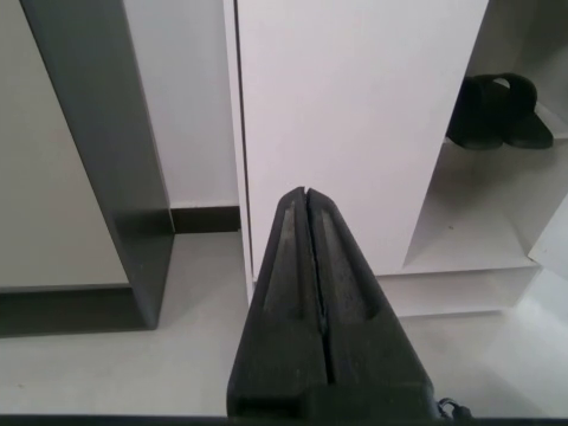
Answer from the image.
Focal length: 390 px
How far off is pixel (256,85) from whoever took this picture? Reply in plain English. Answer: Measured from the camera, pixel (256,85) is 18.4in away.
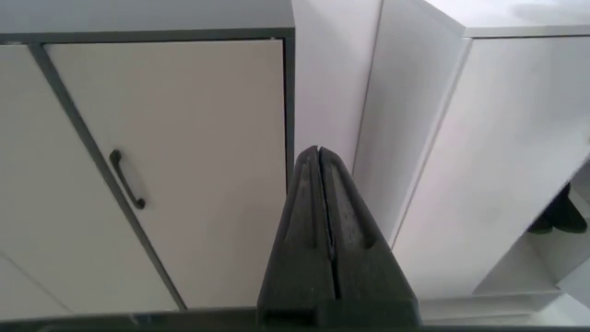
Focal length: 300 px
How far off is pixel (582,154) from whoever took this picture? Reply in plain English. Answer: Measured from the camera, pixel (582,154) is 19.2in away.
